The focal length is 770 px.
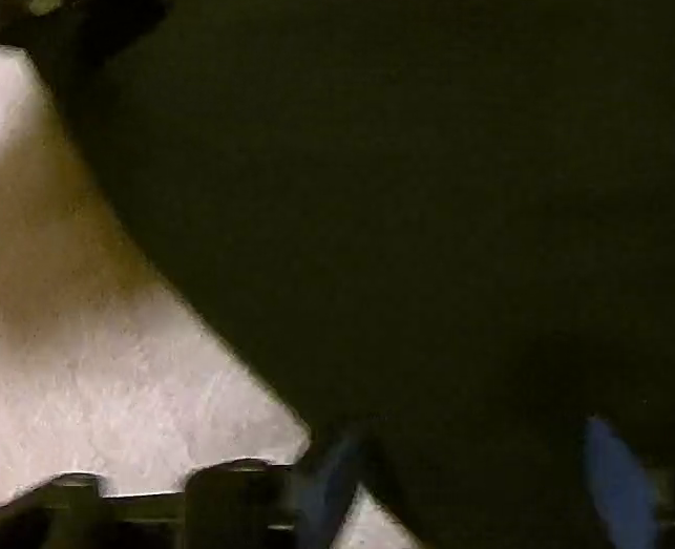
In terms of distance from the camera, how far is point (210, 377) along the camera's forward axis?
214 millimetres

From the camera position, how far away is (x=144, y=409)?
0.727 ft

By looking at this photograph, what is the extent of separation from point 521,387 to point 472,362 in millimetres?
12

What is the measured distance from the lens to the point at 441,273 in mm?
181

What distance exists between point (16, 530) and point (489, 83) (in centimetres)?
15.9

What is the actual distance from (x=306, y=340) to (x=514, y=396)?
0.053m

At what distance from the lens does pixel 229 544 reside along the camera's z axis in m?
0.081

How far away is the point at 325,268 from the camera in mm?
192

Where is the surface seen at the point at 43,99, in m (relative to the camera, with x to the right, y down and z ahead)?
(-0.117, -0.067, 0.290)

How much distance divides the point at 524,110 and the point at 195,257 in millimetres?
97

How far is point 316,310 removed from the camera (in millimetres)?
190

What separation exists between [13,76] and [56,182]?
68 mm

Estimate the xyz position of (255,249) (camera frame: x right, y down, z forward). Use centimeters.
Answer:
(-2.1, -0.6, 20.2)

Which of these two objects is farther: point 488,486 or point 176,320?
point 176,320

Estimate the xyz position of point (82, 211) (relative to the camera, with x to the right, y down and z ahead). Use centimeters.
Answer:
(-8.8, -2.1, 26.0)

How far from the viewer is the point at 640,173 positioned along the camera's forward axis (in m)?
0.177

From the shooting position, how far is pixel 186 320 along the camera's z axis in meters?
0.223

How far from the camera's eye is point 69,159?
0.893 feet

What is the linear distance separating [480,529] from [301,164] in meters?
0.102
